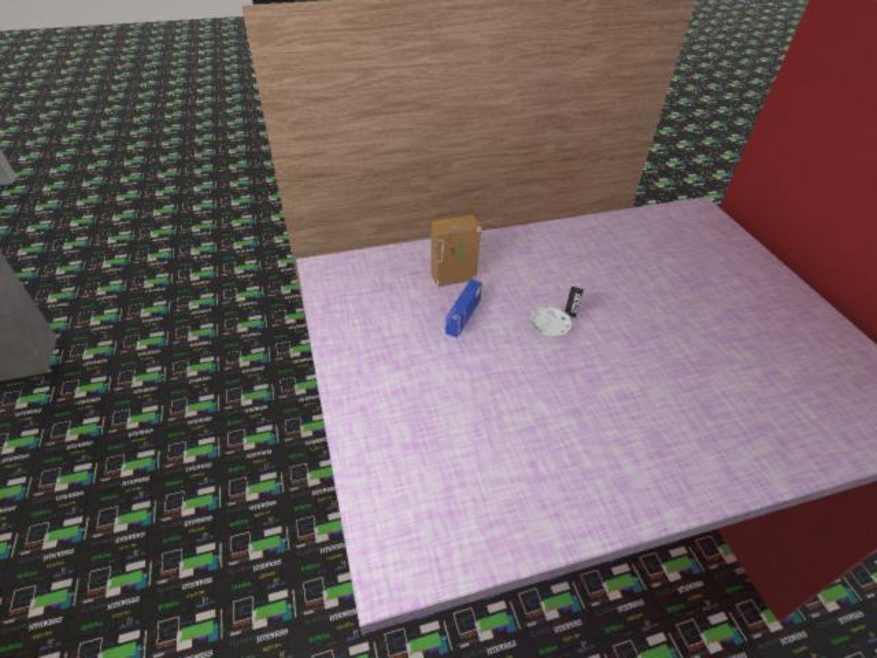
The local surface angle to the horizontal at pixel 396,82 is 90°.
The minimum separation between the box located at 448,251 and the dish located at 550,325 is 12.8 centimetres.
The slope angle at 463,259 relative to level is 90°.
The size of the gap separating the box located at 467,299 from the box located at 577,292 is 14.2 centimetres.
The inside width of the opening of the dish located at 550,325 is 6.4 centimetres.
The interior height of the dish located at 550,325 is 0.9 centimetres.
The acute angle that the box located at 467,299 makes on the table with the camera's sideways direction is 65°.
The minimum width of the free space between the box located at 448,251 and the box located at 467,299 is 3.9 centimetres.
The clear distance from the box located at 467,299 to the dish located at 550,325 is 9.2 centimetres.
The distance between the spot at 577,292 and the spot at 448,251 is 22.1 centimetres.
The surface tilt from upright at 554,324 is 90°.
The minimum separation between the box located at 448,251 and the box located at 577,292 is 16.6 centimetres.
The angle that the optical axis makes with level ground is 45°.
